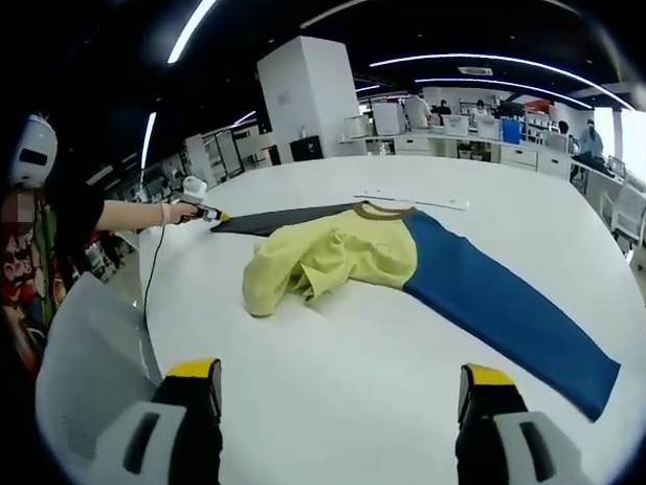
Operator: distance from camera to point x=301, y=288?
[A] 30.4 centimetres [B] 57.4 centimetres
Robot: A
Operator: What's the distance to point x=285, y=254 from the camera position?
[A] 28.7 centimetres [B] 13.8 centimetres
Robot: A
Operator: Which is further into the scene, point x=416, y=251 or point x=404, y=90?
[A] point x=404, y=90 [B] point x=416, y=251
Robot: A
